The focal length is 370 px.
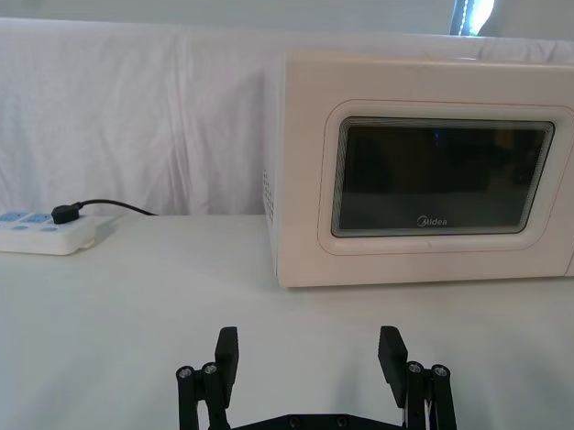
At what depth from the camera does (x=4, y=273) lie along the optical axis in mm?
432

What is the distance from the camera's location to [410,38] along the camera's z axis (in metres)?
0.625

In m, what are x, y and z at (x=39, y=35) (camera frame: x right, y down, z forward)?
(-0.387, -0.282, 0.565)

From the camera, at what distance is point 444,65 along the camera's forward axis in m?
0.319

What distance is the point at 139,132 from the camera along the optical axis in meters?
0.625

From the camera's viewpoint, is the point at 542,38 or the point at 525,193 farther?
the point at 542,38

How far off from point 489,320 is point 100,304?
404 millimetres

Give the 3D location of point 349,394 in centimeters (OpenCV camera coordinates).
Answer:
(4.9, 13.9, 28.0)

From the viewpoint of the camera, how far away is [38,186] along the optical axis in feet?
2.100

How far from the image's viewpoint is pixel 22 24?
0.562m

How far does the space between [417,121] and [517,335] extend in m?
0.229

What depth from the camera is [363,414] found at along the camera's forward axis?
0.263 m

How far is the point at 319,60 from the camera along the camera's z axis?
0.997ft

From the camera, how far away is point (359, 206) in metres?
0.373

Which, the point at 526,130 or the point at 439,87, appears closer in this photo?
the point at 439,87

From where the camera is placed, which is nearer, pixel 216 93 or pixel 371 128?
pixel 371 128

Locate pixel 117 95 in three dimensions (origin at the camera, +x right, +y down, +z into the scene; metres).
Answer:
(-0.281, -0.199, 0.601)

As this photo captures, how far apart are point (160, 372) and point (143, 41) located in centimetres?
51.2

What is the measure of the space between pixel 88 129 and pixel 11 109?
12.1 centimetres

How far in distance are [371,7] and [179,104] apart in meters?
0.507

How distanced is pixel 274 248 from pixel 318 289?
0.230ft

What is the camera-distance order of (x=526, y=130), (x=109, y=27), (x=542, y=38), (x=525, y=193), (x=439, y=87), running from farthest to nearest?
(x=542, y=38)
(x=109, y=27)
(x=525, y=193)
(x=526, y=130)
(x=439, y=87)

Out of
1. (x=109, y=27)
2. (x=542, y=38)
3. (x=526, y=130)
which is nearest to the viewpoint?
(x=526, y=130)
